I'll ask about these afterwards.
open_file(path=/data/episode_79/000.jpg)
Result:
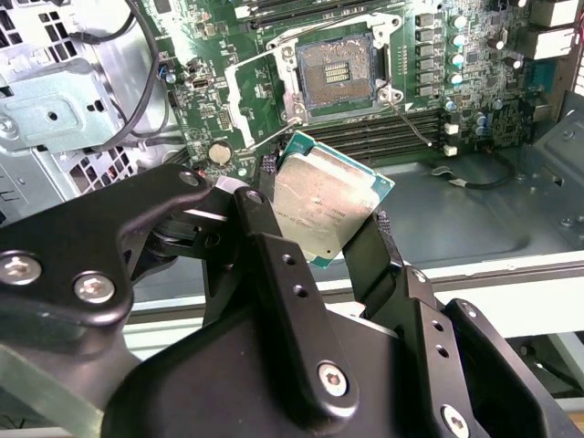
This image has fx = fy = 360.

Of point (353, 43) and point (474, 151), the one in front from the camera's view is point (353, 43).
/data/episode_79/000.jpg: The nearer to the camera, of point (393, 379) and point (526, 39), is point (393, 379).
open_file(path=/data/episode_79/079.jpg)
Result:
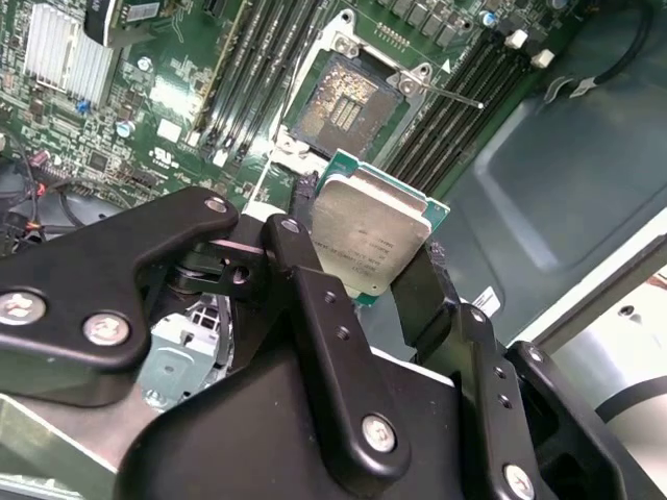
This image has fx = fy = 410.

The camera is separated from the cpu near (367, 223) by 14.4 cm.
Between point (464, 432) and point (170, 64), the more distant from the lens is point (170, 64).
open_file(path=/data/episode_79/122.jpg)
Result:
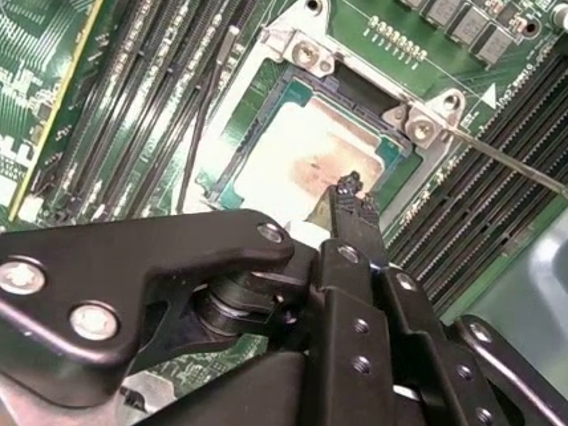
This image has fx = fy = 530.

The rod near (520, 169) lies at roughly 17.0 cm from the camera.
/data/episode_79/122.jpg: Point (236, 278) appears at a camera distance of 10.7 cm.
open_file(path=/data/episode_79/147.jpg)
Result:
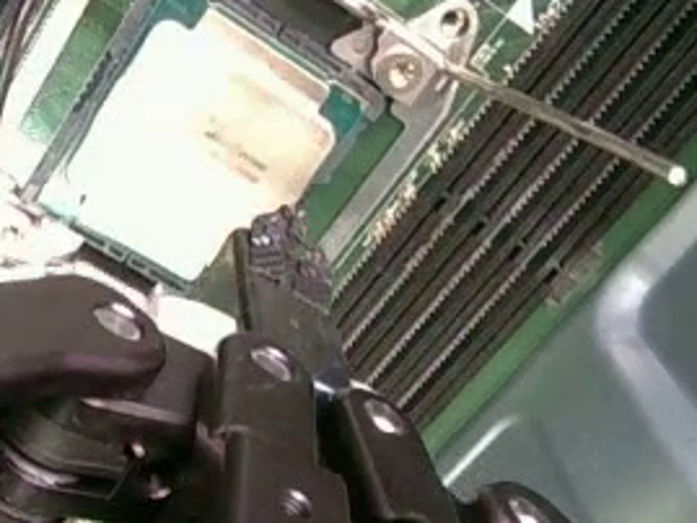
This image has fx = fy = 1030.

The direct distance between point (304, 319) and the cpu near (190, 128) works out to 6.6 cm.
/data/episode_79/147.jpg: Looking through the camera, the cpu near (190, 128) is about 19.9 cm away.
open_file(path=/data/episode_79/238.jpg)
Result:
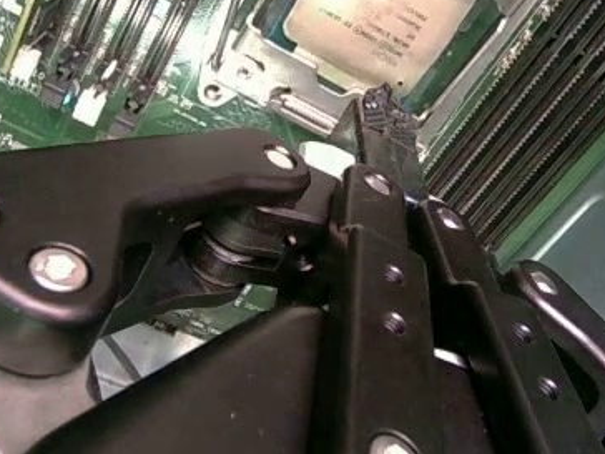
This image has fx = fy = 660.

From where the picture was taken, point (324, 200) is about 12.1 cm away.
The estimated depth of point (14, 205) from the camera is 7.5 cm.
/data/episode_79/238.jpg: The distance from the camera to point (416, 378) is 7.7 cm.
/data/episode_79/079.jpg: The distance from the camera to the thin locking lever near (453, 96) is 24.9 cm.
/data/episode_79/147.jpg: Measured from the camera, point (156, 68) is 19.3 cm away.
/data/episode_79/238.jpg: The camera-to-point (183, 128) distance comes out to 20.5 cm.
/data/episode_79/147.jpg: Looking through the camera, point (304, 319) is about 14.8 cm away.
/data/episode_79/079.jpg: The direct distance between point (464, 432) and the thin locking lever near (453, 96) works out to 21.6 cm.
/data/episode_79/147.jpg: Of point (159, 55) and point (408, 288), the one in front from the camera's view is point (159, 55).
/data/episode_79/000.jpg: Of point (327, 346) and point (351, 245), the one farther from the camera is point (351, 245).
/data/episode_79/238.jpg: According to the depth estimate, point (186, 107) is 20.0 cm from the camera.
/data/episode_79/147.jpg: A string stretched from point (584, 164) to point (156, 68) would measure 8.8 cm.
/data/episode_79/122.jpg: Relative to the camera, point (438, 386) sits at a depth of 8.8 cm.
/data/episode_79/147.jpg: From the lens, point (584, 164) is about 21.9 cm away.
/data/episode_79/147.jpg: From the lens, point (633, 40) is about 20.9 cm away.
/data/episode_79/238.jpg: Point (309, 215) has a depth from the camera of 11.4 cm.
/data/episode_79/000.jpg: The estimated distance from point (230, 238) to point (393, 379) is 6.1 cm.
